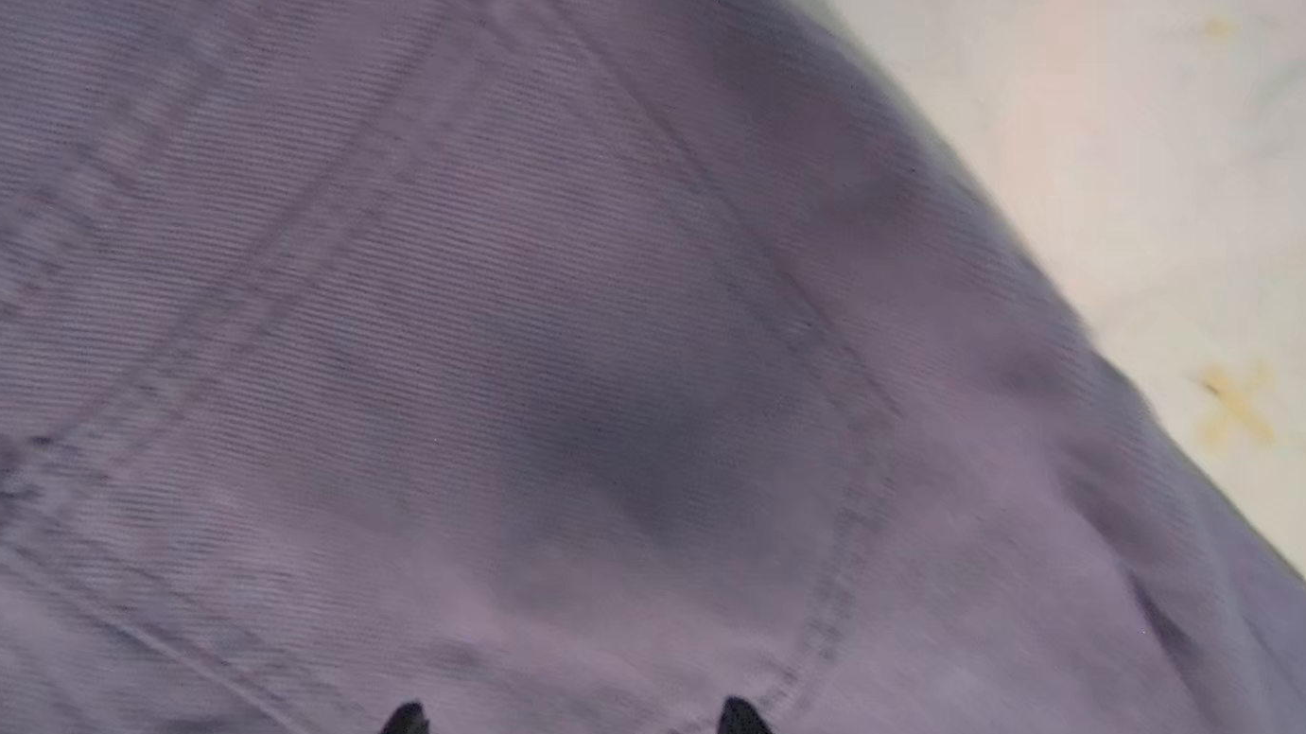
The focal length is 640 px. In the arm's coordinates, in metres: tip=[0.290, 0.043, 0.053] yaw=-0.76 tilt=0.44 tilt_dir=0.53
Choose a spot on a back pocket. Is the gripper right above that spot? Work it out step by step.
Back pocket: at (519, 381)
Going straight down, the gripper lands at: (553, 582)
Offset right in the picture ≈ -0.007 m
Offset up in the picture ≈ 0.040 m
Picture right, in the arm's axes = (cos(yaw), sin(yaw)) = (cos(-0.76), sin(-0.76)) = (0.725, -0.689)
Picture up, in the arm's axes = (-sin(yaw), cos(yaw)) = (0.689, 0.725)
Move = offset right · picture right + offset up · picture up = -0.007 · (0.725, -0.689) + 0.040 · (0.689, 0.725) = (0.022, 0.034) m
Target = tip + move = (0.290, 0.043) + (0.022, 0.034) = (0.312, 0.077) m
Length of the move = √(0.022² + 0.034²) = 0.040 m
Lined up (within 0.02 m)? 0.040 ≥ 0.02, so no
